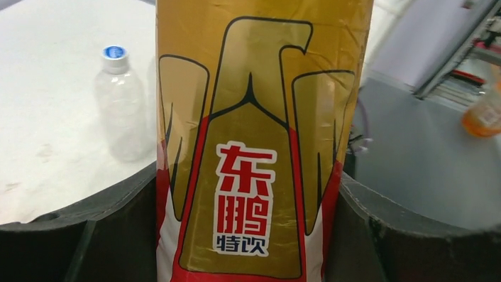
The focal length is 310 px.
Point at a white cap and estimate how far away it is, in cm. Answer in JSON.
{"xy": [115, 55], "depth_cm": 37.7}
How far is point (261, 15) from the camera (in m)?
0.072
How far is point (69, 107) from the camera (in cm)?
56.8
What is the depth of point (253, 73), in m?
0.076
